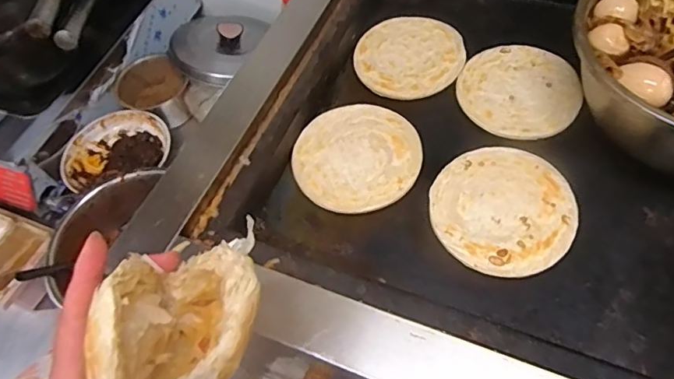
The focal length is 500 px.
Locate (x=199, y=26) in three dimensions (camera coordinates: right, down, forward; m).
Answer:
(-0.263, -0.319, 0.963)

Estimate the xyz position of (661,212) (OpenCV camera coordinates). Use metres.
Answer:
(0.310, 0.022, 0.467)

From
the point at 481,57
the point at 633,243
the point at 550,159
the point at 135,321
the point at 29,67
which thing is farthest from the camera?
the point at 29,67

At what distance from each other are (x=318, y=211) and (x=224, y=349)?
0.236 metres

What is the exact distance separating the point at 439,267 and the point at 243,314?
0.717ft

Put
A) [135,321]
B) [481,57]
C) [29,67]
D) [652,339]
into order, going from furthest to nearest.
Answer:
1. [29,67]
2. [481,57]
3. [652,339]
4. [135,321]

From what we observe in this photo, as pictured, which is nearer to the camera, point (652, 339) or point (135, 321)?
point (135, 321)

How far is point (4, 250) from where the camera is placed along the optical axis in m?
0.770

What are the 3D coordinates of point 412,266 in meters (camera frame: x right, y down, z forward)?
(0.071, 0.070, 0.472)

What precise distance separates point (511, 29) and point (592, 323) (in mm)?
359

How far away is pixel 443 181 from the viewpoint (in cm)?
50.6

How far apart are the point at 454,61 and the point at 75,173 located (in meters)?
0.635

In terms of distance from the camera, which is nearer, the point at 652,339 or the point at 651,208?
the point at 652,339

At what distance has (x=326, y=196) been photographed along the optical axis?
20.59 inches

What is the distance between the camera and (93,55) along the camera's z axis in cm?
87.7

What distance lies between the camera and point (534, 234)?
462 mm

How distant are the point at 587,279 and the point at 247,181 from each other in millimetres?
330

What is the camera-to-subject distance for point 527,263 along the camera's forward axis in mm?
450

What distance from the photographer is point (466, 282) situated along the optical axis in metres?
0.456

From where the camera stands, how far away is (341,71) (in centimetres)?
60.9

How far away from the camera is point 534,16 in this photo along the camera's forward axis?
24.19 inches

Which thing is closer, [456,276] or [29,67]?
[456,276]

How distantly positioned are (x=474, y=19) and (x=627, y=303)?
0.381 m
